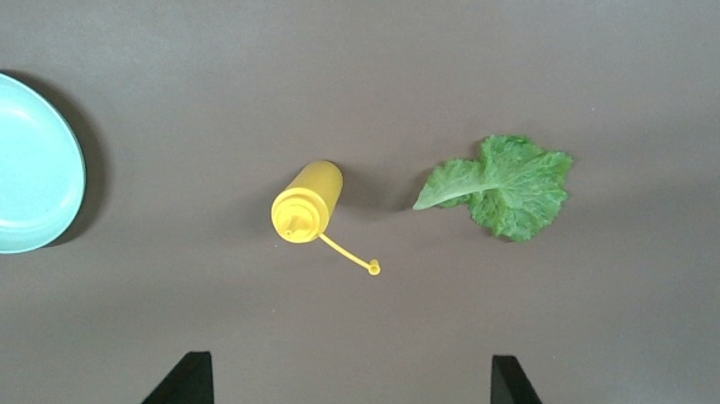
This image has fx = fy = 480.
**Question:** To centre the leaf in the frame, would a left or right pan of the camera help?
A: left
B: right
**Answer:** B

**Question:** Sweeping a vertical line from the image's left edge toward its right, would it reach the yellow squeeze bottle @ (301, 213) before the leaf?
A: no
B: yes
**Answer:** B

